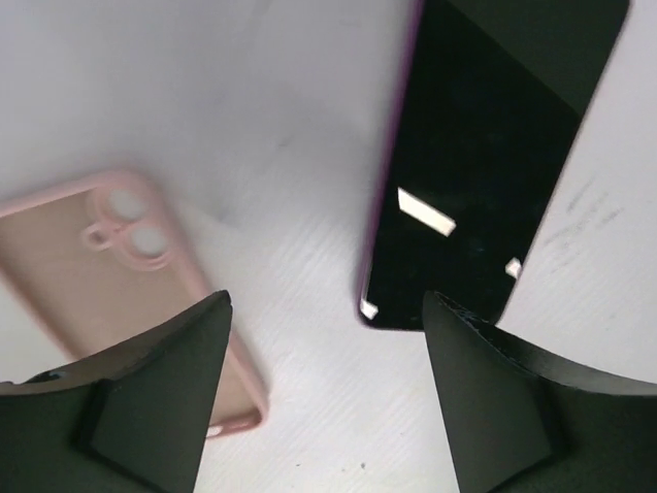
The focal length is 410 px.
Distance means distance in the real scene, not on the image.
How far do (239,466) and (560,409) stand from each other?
0.249 m

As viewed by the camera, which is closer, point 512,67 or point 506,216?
point 512,67

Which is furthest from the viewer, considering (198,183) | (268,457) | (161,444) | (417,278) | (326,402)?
(268,457)

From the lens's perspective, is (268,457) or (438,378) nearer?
(438,378)

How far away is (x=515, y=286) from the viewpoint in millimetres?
188

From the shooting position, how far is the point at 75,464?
0.206ft

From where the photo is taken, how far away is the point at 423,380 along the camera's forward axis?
0.223 metres

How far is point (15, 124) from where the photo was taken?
14.8cm

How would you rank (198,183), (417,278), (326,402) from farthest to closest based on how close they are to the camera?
1. (326,402)
2. (417,278)
3. (198,183)

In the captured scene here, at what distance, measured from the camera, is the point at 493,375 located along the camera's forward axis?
0.084 metres

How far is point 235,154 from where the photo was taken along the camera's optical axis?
0.512 feet

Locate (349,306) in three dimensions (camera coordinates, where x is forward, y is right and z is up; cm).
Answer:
(19.5, 1.0, -2.9)

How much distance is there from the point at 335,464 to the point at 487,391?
0.208m

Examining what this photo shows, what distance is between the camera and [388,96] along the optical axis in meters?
0.147

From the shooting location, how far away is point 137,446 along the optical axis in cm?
7.8

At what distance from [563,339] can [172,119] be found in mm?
215

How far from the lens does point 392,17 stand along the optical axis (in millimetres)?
134

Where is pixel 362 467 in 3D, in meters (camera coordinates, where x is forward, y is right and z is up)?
(0.263, 0.023, -0.146)

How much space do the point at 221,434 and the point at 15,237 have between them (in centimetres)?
14.6

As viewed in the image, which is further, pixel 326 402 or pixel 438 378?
pixel 326 402

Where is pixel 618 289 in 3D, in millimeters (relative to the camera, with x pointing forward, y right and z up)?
(196, 142, -21)

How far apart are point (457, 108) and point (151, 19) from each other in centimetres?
10.8

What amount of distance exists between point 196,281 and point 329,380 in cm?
9.1
